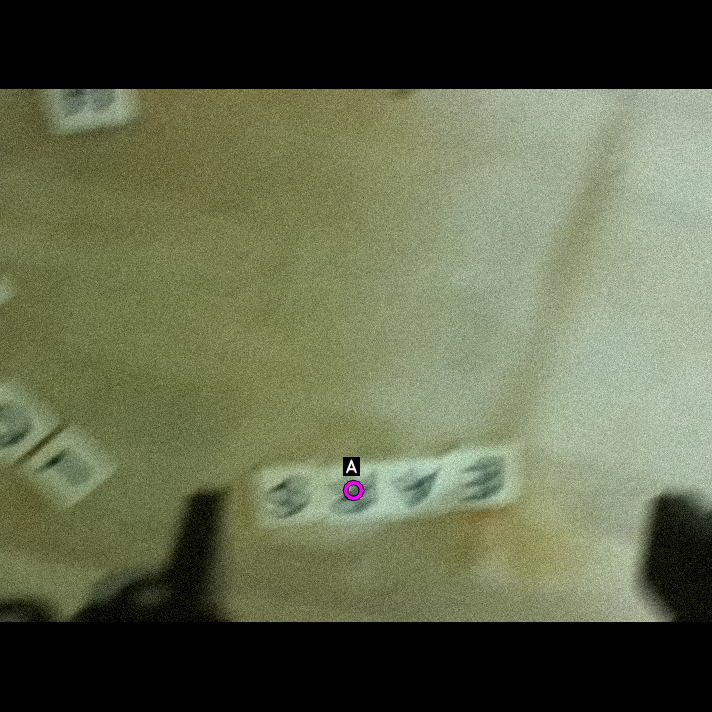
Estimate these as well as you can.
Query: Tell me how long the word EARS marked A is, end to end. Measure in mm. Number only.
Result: 76
